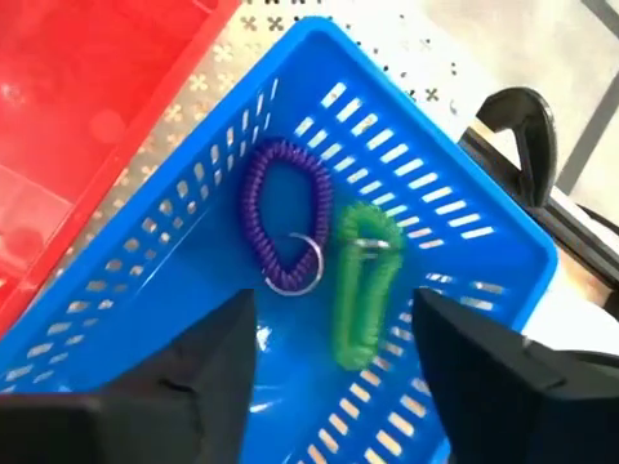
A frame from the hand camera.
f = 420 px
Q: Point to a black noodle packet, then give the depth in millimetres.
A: I can't see the black noodle packet here.
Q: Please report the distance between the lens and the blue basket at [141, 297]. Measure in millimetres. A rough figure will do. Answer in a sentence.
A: The image puts the blue basket at [141, 297] at a depth of 147 millimeters.
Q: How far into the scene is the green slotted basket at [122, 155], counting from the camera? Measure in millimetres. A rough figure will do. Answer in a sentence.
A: The camera can't see the green slotted basket from here.
